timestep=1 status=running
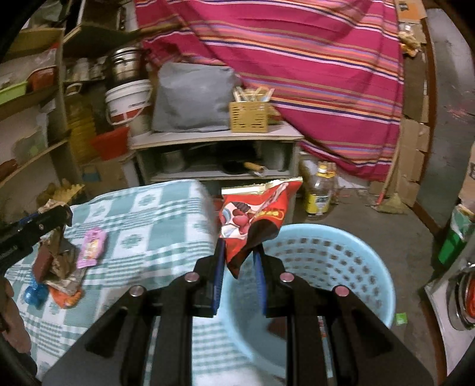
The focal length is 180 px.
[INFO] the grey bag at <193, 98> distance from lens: 70.8 cm.
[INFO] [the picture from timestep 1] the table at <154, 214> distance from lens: 38.6 cm.
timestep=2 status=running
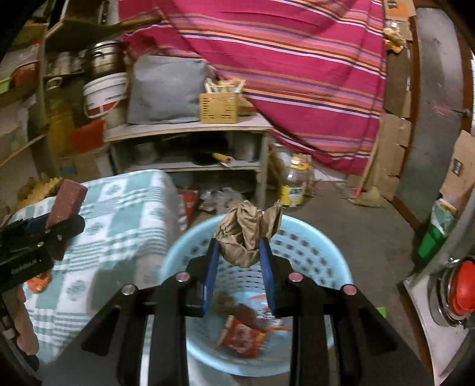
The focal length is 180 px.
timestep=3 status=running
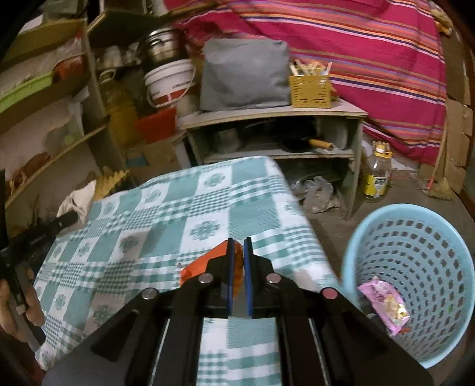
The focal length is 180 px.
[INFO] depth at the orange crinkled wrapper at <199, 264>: 13.2 cm.
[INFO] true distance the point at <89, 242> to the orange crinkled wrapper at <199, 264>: 38.3 cm.
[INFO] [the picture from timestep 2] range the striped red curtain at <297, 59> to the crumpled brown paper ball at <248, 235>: 111.2 cm.
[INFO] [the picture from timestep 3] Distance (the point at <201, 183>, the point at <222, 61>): 58.0 cm.
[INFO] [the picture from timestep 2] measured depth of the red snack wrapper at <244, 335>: 28.6 cm.
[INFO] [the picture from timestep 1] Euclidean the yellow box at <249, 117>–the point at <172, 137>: 35.9 cm.
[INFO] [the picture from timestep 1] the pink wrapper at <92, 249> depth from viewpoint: 27.2 cm.
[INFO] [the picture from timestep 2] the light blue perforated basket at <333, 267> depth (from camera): 22.9 cm.
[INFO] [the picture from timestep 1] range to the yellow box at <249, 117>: 69.2 cm.
